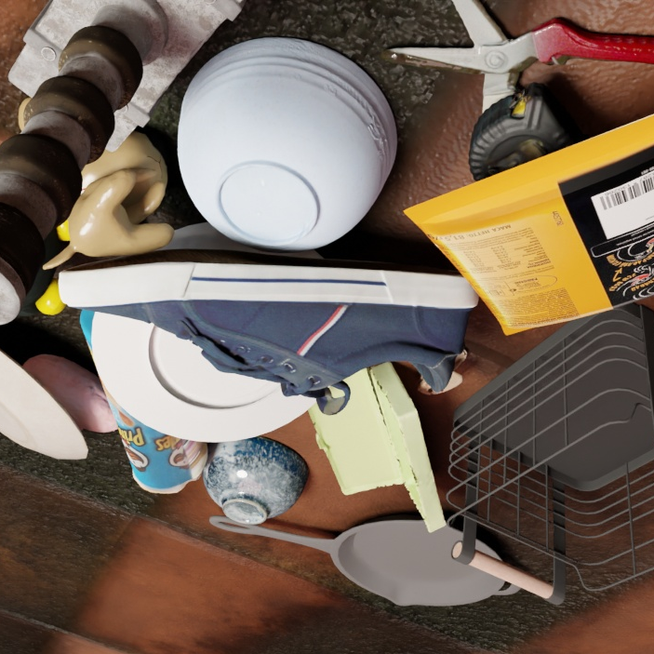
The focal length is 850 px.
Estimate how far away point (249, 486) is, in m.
0.860
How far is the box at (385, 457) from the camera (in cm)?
79.1
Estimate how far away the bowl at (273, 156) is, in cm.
55.9
